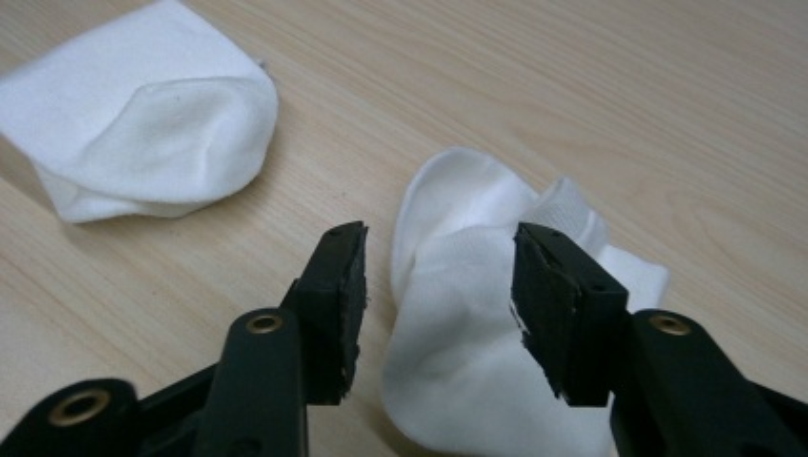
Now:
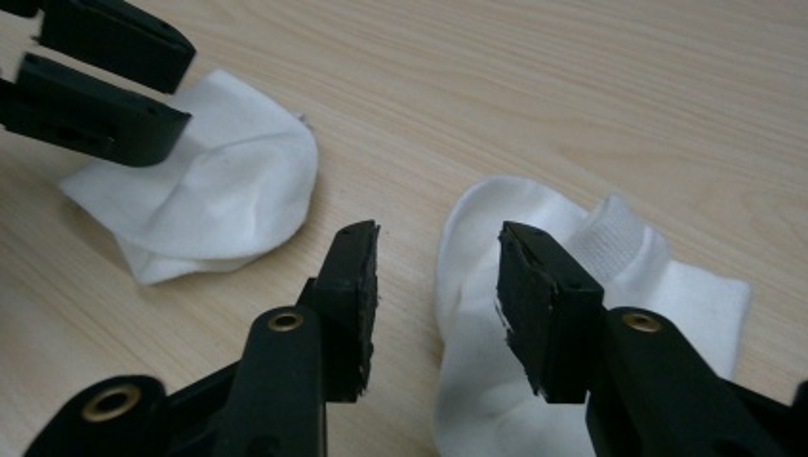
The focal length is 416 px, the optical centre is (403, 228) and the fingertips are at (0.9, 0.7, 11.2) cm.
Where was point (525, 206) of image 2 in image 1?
[481, 181]
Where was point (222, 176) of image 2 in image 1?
[171, 114]
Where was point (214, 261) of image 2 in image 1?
[156, 205]
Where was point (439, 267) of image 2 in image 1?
[396, 233]
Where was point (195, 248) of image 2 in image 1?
[135, 189]
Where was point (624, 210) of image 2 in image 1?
[574, 193]
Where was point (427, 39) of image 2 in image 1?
[398, 4]
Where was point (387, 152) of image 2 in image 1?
[349, 113]
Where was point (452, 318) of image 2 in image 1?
[406, 283]
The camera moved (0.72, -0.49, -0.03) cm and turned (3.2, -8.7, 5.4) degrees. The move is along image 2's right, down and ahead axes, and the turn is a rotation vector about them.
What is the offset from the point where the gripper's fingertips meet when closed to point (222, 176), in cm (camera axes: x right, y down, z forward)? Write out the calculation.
Match in image 1: (171, 114)
Lens distortion: small
Without the rotation = (171, 114) rotated by (-3.2, 8.7, -5.4) degrees = (242, 163)
Parallax in x = 242 - 222 = 20 px
Pixels from centre = 242 - 403 = -161 px
Depth = (focal length * move right - pixels from centre * move ahead) / parallax = (416 * 0.72 - (-161) * (-0.03)) / 20 = (299.52 - 4.83) / 20 = 294.69 / 20 = 14.7 cm
Right of the camera = (x - centre x) * depth / focal length = (222 - 403) * 14.7 / 416 = -6.4 cm
Down from the camera = (y - centre y) * depth / focal length = (176 - 228) * 14.7 / 416 = -1.8 cm
From the fingertips = (right, down, depth) - fingertips = (-6.4, -1.8, 14.7) - (0.9, 0.7, 11.2) = (-7.3, -2.5, 3.5) cm
Between the fingers? no
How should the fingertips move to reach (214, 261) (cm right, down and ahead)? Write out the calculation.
Match in image 1: (156, 205)
Lens distortion: small
Without the rotation = (156, 205) rotated by (-3.2, 8.7, -5.4) degrees = (235, 248)
Parallax in x = 235 - 214 = 21 px
Pixels from centre = 235 - 403 = -168 px
Depth = (focal length * move right - pixels from centre * move ahead) / parallax = (416 * 0.72 - (-168) * (-0.03)) / 21 = (299.52 - 5.04) / 21 = 294.48 / 21 = 14.0 cm
Right of the camera = (x - centre x) * depth / focal length = (214 - 403) * 14.0 / 416 = -6.4 cm
Down from the camera = (y - centre y) * depth / focal length = (261 - 228) * 14.0 / 416 = 1.1 cm
From the fingertips = (right, down, depth) - fingertips = (-6.4, 1.1, 14.0) - (0.9, 0.7, 11.2) = (-7.3, 0.4, 2.8) cm
Between the fingers? no
